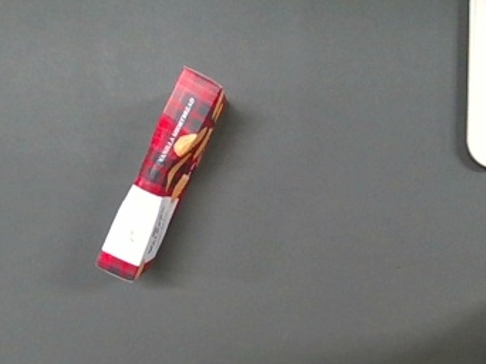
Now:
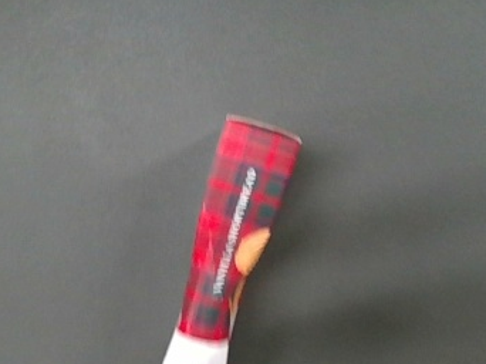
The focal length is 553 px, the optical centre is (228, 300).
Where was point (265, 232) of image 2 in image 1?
[194, 135]
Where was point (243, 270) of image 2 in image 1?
[178, 154]
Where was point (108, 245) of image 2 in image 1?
[104, 146]
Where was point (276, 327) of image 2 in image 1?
[200, 222]
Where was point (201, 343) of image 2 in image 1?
[147, 192]
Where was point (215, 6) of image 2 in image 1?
[197, 14]
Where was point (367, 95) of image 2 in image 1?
[279, 84]
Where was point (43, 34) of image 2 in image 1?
[92, 9]
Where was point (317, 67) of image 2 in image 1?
[251, 61]
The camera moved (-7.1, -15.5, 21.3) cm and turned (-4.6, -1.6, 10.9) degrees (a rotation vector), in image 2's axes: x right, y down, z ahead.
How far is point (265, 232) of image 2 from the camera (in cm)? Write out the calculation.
Same point in image 1: (194, 135)
Lens distortion: small
Without the rotation = (194, 135) rotated by (4.6, 1.6, -10.9) degrees = (173, 94)
Disparity in y = 94 − 232 = -138 px
Pixels from centre = 94 − 300 = -206 px
Depth = (focal length × move down − pixels from centre × move ahead) / disparity = (553 × (-15.5) − (-206) × 21.3) / (-138) = (-8571.5 − (-4387.8)) / (-138) = -4183.7 / (-138) = 30.3 cm
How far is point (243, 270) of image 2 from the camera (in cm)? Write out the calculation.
Same point in image 1: (178, 154)
Lens distortion: small
Without the rotation = (178, 154) rotated by (4.6, 1.6, -10.9) degrees = (161, 117)
Disparity in y = 117 − 270 = -153 px
Pixels from centre = 117 − 300 = -183 px
Depth = (focal length × move down − pixels from centre × move ahead) / disparity = (553 × (-15.5) − (-183) × 21.3) / (-153) = (-8571.5 − (-3897.9)) / (-153) = -4673.6 / (-153) = 30.5 cm
